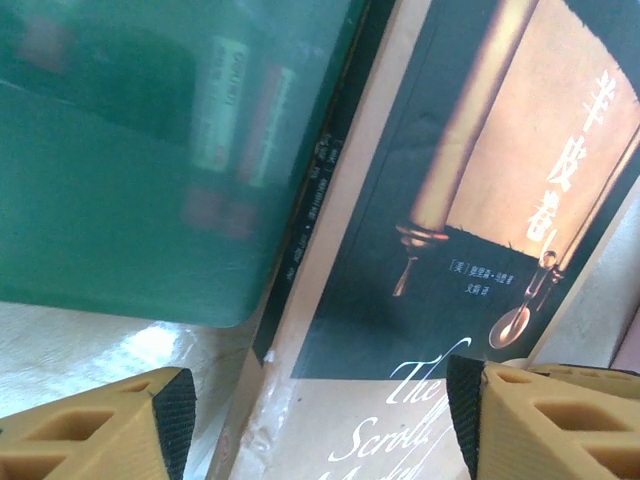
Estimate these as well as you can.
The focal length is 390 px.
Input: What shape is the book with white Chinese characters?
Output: Rectangular
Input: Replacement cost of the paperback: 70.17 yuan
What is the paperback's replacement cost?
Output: 70.17 yuan
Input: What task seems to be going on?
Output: Grasping
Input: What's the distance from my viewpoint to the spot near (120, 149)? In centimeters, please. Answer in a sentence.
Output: Seen from the camera, the spot near (120, 149) lies at a depth of 6.9 cm.
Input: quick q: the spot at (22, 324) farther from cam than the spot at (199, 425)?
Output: no
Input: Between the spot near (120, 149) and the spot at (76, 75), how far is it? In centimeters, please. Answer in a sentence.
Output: The distance separating the spot at (76, 75) and the spot near (120, 149) is roughly 1.3 cm.
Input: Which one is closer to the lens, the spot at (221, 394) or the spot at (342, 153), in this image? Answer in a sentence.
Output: When the spot at (221, 394) and the spot at (342, 153) are compared by distance to the camera, the closer is the spot at (342, 153).
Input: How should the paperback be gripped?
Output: Gently, across its closed sides
